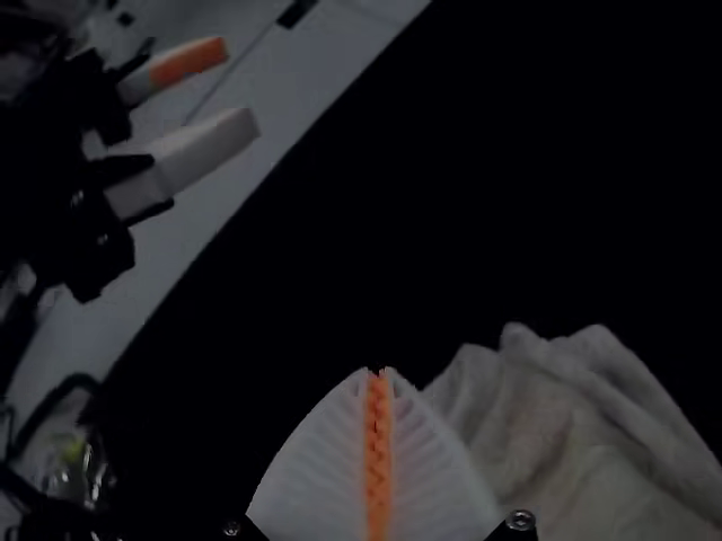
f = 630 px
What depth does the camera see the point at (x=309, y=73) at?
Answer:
20.7 inches
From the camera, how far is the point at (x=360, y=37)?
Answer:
20.0 inches
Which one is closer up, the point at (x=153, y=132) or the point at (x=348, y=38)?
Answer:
the point at (x=348, y=38)
